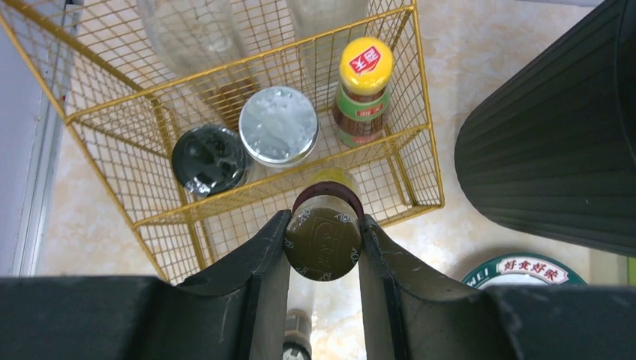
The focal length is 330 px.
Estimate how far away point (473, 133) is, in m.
0.36
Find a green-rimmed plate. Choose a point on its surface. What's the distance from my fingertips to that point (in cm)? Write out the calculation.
Where the fingertips would meet: at (323, 222), depth: about 14.9 cm
Green-rimmed plate: at (520, 268), depth: about 39.5 cm
Ahead = object depth - fingertip depth = 39.5 - 14.9 = 24.6 cm
Right of the fingertips: about 24.2 cm
Down from the fingertips: about 8.9 cm
Straight-line distance = sqrt(ahead^2 + right^2 + down^2) = sqrt(24.6^2 + 24.2^2 + 8.9^2) = 35.6 cm
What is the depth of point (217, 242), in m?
0.41
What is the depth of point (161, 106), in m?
0.38
